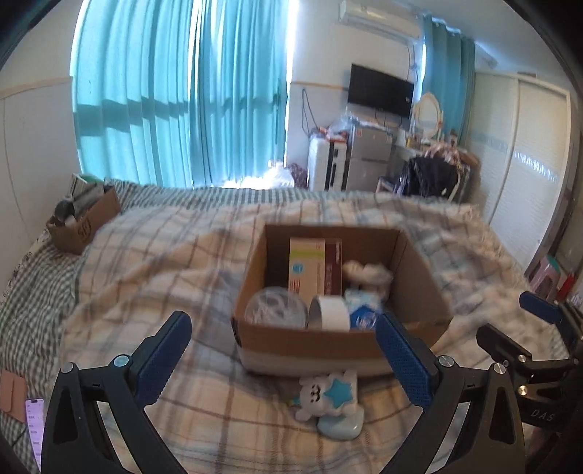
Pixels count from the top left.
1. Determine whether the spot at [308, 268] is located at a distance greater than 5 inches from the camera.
yes
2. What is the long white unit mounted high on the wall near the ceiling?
An air conditioner
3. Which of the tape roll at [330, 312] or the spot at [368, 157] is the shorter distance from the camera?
the tape roll
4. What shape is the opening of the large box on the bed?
Roughly rectangular
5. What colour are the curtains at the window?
The curtains are turquoise blue.
